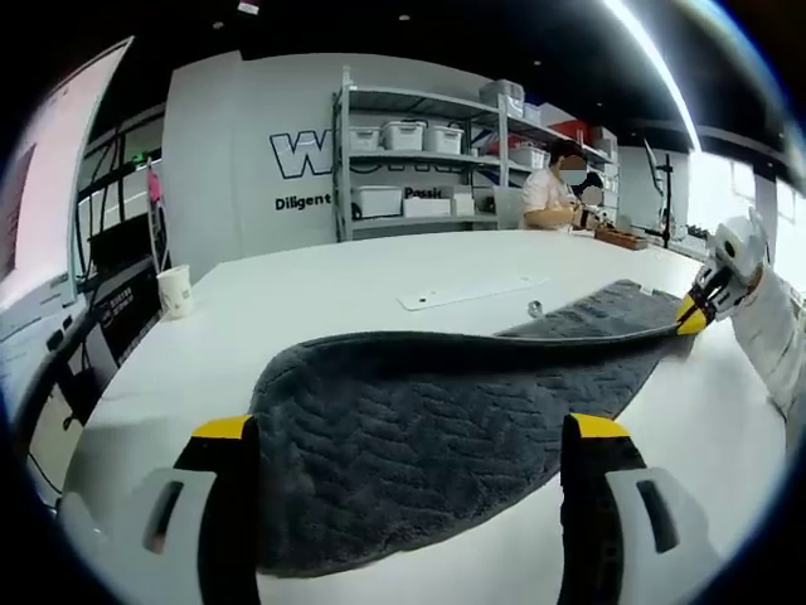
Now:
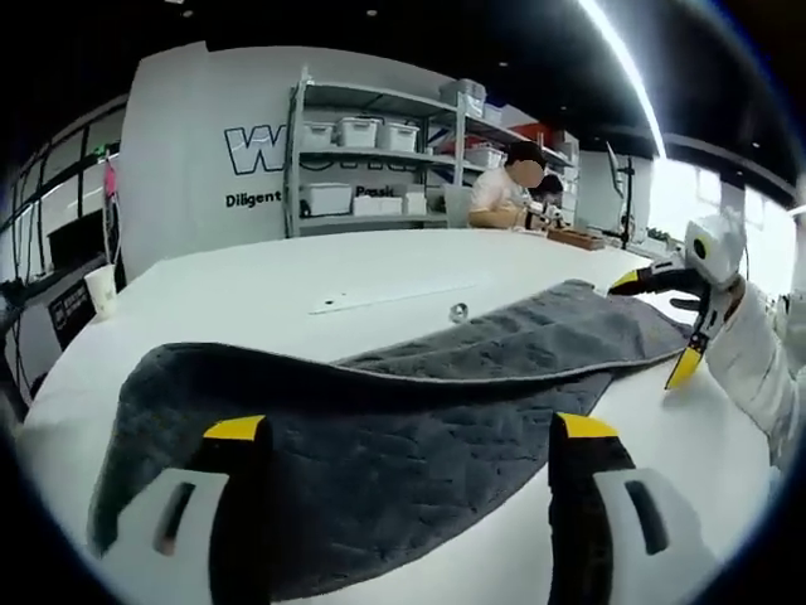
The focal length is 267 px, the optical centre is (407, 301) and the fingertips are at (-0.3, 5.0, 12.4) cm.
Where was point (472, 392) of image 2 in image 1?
[562, 368]
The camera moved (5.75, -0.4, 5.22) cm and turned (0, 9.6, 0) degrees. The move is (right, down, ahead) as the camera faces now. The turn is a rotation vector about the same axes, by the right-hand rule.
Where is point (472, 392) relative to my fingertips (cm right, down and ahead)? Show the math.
Same point in image 1: (562, 368)
Lens distortion: too large to triangulate
Depth ≈ 17.6 cm
Right of the camera ≈ 4.6 cm
Down from the camera ≈ 6.4 cm
Offset = (right, down, depth) − fingertips = (4.6, 6.4, 17.6) − (-0.3, 5.0, 12.4) = (4.9, 1.4, 5.2) cm
Between the fingers? no
